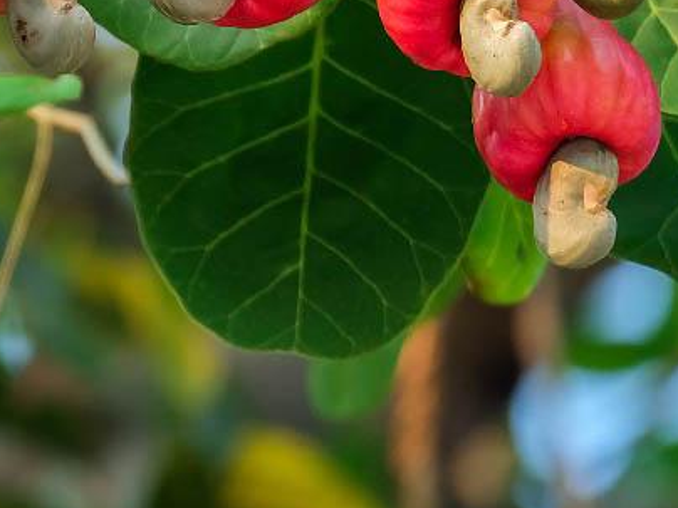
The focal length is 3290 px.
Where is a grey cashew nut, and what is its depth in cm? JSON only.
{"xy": [576, 205], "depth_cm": 80.1}
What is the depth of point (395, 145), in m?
0.964
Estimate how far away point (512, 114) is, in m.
0.810
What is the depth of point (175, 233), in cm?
97.7
